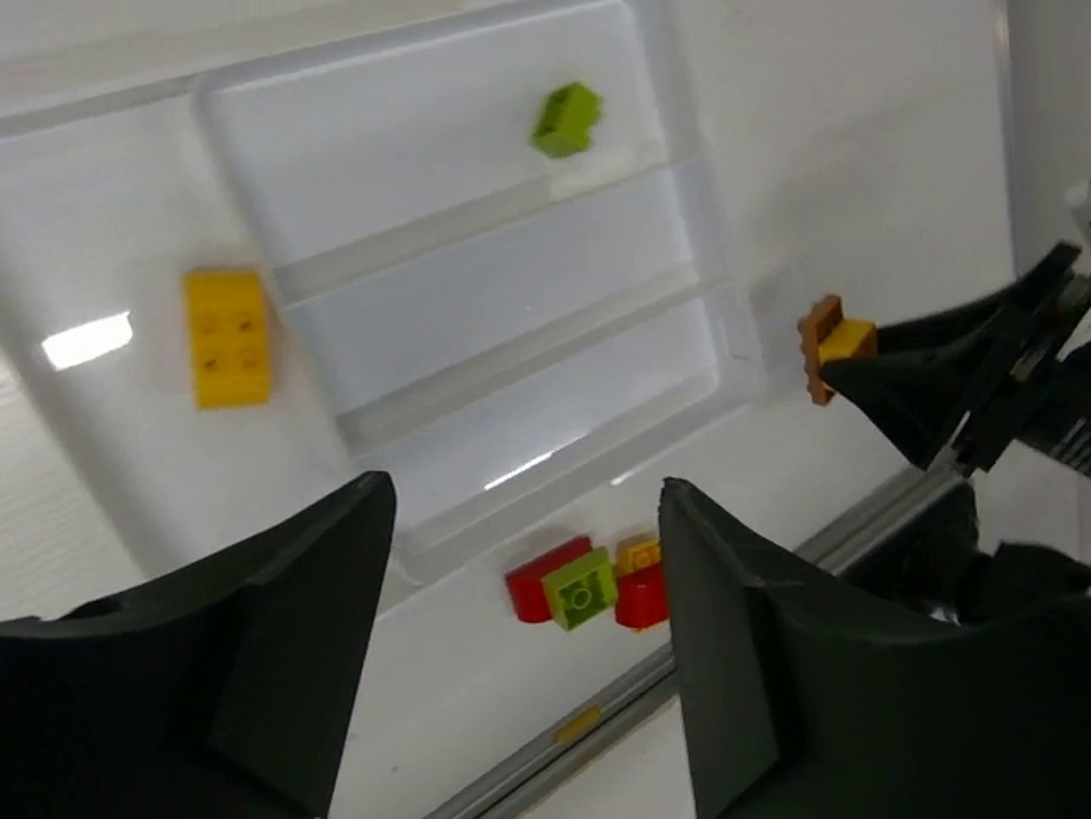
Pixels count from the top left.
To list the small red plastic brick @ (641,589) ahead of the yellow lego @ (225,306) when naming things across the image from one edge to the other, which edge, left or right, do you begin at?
right
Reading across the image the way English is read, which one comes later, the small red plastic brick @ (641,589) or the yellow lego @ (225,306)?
the small red plastic brick
